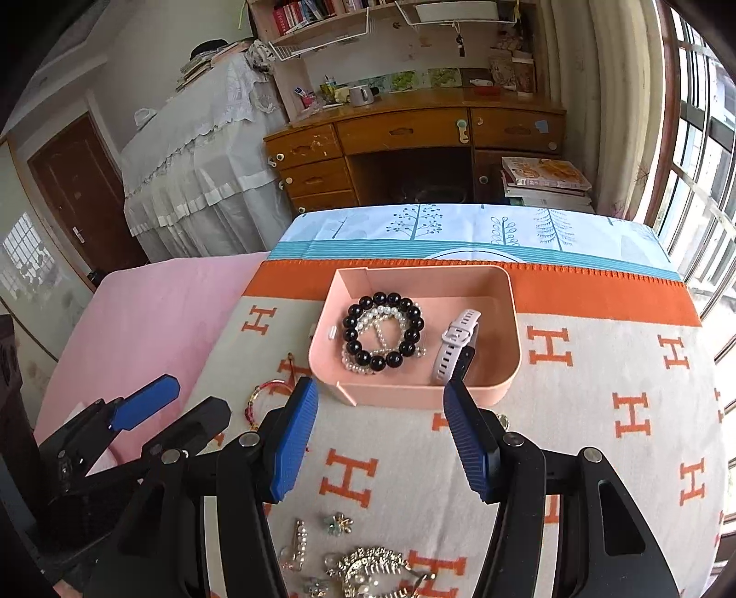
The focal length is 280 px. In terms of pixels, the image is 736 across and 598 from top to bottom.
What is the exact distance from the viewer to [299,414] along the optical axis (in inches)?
3.70

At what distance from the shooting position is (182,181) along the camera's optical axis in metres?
1.107

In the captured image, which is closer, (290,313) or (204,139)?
(290,313)

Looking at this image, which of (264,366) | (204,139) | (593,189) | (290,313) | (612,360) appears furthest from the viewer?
(204,139)

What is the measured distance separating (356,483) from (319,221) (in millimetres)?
427

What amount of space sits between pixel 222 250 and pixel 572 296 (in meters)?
1.676

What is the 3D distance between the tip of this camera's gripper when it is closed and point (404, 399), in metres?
0.100

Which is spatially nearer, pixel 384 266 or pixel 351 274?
pixel 351 274

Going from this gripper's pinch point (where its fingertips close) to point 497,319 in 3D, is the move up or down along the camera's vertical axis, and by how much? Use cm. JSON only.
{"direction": "up", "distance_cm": 3.3}

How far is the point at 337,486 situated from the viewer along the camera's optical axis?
209mm

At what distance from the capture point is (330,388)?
0.229 meters

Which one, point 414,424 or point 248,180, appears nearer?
point 414,424

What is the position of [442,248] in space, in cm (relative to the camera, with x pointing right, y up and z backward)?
(8.2, 9.1, -36.3)

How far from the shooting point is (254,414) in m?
0.270

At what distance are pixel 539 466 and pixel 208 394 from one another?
0.358 meters

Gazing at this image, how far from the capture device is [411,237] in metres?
0.392

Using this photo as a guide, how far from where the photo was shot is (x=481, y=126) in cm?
76.3

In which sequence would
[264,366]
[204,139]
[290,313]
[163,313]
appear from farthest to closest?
[204,139] → [163,313] → [290,313] → [264,366]

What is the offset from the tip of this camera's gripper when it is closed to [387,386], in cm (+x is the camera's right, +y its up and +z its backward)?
(0.4, -1.6, -7.9)

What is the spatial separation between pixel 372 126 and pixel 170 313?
0.931 meters

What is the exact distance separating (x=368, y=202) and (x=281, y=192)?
45.8cm

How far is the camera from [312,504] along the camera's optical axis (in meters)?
0.202

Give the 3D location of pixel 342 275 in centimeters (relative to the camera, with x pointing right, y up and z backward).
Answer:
(-4.2, 4.6, -30.7)

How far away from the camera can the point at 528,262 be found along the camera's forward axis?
31.4cm

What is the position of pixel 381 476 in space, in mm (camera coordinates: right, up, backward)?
(1, -134, -209)

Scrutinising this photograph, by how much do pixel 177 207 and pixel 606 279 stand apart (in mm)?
1819

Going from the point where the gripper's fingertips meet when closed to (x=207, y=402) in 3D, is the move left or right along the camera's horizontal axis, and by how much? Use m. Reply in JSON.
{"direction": "left", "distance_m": 0.088}
